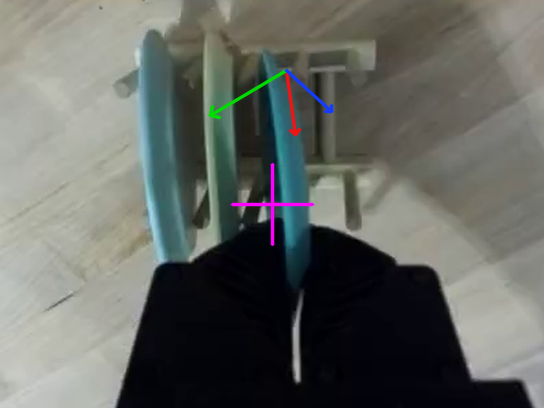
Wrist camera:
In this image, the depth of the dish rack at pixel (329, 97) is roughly 27.4 centimetres.
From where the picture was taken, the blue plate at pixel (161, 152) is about 20.1 centimetres away.
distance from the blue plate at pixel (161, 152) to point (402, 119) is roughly 14.7 centimetres
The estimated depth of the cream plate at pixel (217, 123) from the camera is 20.0 centimetres.
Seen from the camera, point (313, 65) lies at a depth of 25.8 centimetres.
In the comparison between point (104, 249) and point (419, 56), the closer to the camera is point (419, 56).
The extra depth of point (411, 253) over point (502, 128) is 4.2 centimetres.
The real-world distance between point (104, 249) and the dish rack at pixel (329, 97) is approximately 18.2 centimetres.
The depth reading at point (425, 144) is 28.9 centimetres.
